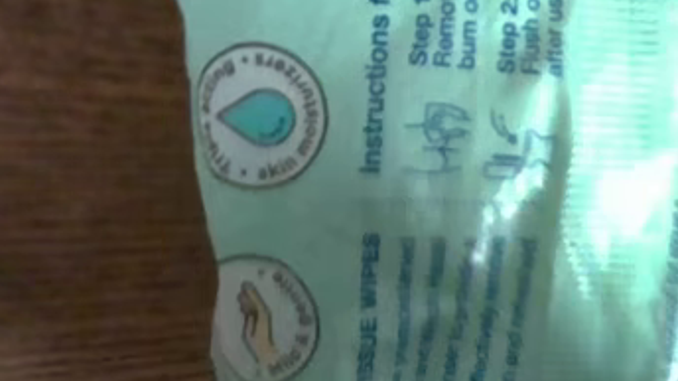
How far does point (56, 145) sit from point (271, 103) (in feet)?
0.107

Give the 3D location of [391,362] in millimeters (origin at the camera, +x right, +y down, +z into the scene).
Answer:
(5, 17, 65)

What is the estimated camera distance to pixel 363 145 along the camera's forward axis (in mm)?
63

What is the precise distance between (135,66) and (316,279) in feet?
0.123

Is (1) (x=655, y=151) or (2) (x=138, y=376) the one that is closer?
(1) (x=655, y=151)

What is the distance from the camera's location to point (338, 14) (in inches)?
2.45

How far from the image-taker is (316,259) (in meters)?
0.065

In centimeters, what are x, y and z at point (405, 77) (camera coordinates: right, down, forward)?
(0.7, -1.1, 6.2)

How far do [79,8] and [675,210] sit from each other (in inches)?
2.83

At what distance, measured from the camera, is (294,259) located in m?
0.065

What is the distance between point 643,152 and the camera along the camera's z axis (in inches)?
2.57

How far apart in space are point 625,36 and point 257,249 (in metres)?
0.044

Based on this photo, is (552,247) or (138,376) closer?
(552,247)

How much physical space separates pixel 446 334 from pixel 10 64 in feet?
0.189

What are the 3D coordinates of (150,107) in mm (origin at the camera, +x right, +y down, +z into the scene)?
(-24, -11, 84)

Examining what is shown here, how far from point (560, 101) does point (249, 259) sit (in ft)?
0.117

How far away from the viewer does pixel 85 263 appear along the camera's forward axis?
0.086 m

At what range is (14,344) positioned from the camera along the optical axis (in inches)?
3.35

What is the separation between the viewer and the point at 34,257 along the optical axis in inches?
3.28

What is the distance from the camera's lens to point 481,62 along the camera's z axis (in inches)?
2.46
